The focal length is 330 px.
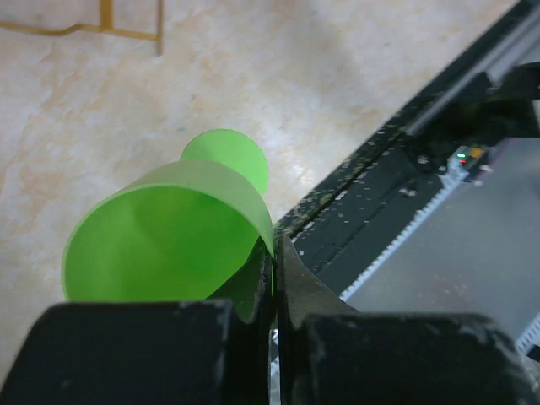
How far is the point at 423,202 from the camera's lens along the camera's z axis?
51.2 cm

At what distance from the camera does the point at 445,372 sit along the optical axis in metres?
0.030

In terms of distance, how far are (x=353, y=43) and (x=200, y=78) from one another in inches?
8.61

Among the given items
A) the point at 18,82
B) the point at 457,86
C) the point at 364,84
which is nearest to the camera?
the point at 18,82

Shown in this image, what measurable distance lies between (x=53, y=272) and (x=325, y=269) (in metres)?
0.334

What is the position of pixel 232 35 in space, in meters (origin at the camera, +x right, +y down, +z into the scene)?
(-0.050, -0.203, 0.395)

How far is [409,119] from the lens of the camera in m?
0.501

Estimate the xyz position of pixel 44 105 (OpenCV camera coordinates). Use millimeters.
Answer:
(-240, -101, 339)

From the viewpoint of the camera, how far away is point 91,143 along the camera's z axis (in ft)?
1.174

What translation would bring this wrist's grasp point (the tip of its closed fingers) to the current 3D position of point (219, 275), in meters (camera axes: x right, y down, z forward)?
(-0.032, 0.022, 0.038)

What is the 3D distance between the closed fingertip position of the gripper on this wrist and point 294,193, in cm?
29.8

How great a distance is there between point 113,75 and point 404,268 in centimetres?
47.9

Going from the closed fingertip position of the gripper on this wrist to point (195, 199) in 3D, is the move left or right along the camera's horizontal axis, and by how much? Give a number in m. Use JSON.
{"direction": "left", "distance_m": 0.047}

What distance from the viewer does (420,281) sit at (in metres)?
0.530

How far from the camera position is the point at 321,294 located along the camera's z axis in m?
0.085

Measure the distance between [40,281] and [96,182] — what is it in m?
0.123

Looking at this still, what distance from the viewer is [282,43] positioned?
0.417 m

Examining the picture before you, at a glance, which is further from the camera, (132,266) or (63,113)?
(63,113)

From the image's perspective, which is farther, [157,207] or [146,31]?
[146,31]

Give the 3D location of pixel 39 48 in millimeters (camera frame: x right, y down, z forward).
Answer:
(-240, -158, 333)

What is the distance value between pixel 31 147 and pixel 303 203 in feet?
1.056

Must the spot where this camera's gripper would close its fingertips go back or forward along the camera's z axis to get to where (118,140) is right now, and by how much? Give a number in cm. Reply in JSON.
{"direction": "forward", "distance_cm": 21.7}

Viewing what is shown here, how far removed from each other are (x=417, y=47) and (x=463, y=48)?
0.093m

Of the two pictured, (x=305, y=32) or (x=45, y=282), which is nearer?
(x=45, y=282)

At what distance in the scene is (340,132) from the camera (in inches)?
18.05

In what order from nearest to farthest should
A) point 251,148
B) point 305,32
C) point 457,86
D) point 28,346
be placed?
point 28,346
point 251,148
point 305,32
point 457,86

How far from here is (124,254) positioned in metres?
0.158
